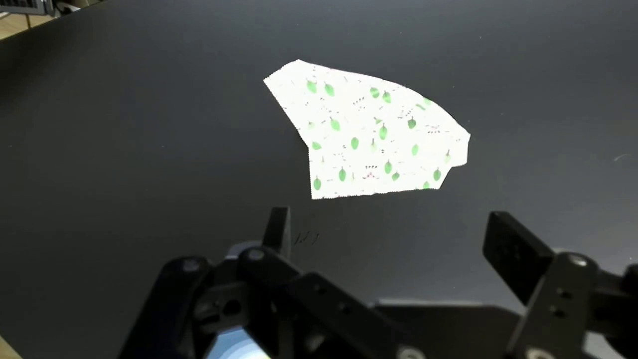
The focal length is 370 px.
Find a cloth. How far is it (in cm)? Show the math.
Location: (369, 130)
Endpoints: (364, 74), (374, 194)
Size in pixels = sqrt((374 - 364)^2 + (194 - 74)^2) = 120 px
Real size: about 17.8 cm
Depth = focal length * real size / size in pixels = 370 * 17.8 / 120 = 54.9 cm
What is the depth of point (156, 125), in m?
0.49
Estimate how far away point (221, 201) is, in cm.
54.3
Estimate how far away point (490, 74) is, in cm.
50.9
